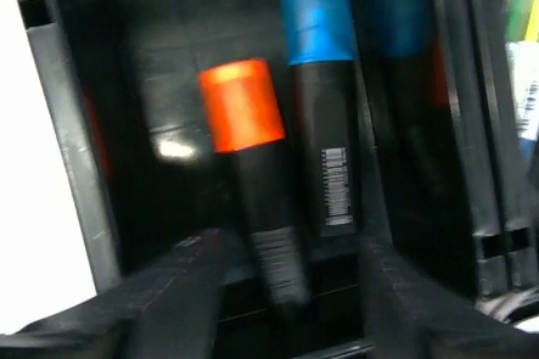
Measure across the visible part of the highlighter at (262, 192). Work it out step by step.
Physical size ≈ 10.5 cm
Edges: (230, 64), (294, 315)
Size in pixels = √((294 − 230)² + (315 − 64)²) = 259 px
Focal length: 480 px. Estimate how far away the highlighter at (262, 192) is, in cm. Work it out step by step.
Distance from the camera = focal length × physical size / size in pixels = 480 × 10.5 / 259 = 19.5 cm
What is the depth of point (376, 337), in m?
0.105
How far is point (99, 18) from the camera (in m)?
0.163
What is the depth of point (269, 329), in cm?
20.1
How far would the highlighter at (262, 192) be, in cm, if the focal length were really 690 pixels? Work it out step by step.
Distance from the camera = focal length × physical size / size in pixels = 690 × 10.5 / 259 = 28.0 cm
